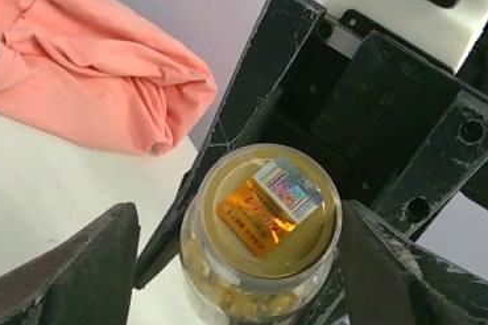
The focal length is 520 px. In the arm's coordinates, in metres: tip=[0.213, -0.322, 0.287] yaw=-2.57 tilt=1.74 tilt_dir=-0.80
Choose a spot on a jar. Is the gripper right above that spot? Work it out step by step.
Jar: at (260, 229)
Where the gripper would land: (236, 212)
Error right in the image ≈ 0.001 m
Error up in the image ≈ -0.011 m
Image right, in the arm's axes = (cos(yaw), sin(yaw)) = (cos(-2.57), sin(-2.57)) = (-0.841, -0.541)
Image up, in the arm's axes = (-sin(yaw), cos(yaw)) = (0.541, -0.841)
Move = error right * image right + error up * image up = 0.001 * (-0.841, -0.541) + (-0.011) * (0.541, -0.841) = (-0.007, 0.009) m
Target = tip + move = (0.213, -0.322) + (-0.007, 0.009) = (0.206, -0.313) m
Distance to move = sqrt((-0.007)^2 + 0.009^2) = 0.011 m
Lined up (within 0.02 m)? 0.011 < 0.02, so yes
